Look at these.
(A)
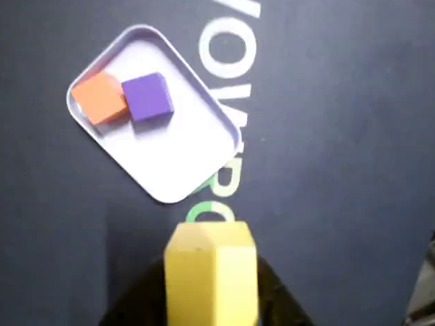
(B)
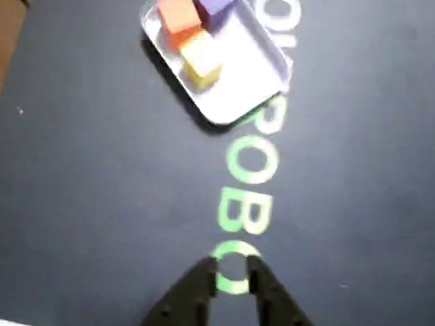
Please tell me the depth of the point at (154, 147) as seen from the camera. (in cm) 18
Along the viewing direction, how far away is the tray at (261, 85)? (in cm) 20
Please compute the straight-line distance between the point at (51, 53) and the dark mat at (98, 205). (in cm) 11
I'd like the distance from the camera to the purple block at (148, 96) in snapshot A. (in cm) 16
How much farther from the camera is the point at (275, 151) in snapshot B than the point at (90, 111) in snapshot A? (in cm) 4
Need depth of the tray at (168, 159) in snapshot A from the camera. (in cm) 19
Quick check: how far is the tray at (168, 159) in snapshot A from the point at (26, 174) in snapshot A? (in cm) 11
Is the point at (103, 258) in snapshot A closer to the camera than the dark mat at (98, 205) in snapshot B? Nope
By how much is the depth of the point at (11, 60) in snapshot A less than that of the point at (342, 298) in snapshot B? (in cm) 4
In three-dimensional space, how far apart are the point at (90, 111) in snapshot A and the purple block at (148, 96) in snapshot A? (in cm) 4
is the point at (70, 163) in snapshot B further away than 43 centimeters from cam Nope
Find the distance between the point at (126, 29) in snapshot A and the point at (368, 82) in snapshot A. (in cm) 18
